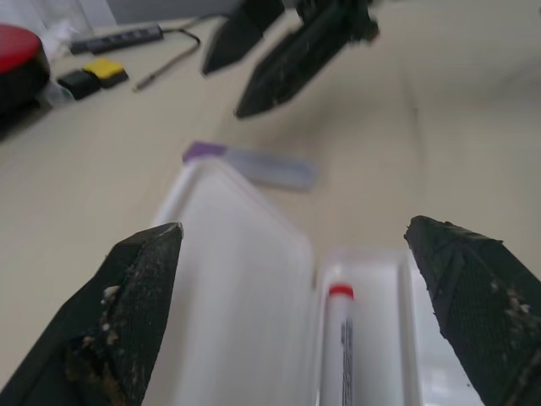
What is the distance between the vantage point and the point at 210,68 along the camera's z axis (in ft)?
0.694

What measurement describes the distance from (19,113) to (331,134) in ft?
1.307

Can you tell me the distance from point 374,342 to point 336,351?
0.072 feet

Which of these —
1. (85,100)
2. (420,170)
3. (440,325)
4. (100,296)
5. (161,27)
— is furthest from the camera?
(161,27)

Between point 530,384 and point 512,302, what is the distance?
0.047ft

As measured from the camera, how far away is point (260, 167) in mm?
274

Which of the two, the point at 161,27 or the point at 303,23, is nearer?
the point at 303,23

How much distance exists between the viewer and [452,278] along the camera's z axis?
0.078 m

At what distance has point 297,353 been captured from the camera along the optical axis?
0.168m

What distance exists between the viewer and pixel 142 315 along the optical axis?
70mm

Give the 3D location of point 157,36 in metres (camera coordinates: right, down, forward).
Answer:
(-0.182, -0.274, 0.536)

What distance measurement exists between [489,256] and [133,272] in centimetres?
7.5

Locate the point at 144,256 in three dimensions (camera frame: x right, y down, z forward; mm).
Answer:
(-28, 12, 75)

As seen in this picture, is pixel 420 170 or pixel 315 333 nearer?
pixel 315 333

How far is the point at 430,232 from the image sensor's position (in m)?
0.091

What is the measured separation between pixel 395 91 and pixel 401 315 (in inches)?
9.26

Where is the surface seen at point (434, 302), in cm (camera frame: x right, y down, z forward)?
(4.3, 2.6, 8.7)

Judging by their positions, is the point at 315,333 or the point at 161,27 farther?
the point at 161,27

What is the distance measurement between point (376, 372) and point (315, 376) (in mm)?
30

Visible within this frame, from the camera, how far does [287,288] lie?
0.188 metres

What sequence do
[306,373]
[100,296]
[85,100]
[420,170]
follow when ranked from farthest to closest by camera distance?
[85,100] > [420,170] > [306,373] > [100,296]

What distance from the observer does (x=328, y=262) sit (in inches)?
8.05

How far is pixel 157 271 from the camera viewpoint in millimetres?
81
